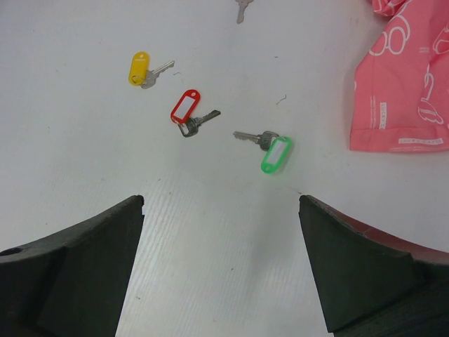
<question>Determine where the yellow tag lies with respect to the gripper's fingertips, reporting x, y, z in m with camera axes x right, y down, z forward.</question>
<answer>(-0.105, -0.158, 0.202)</answer>
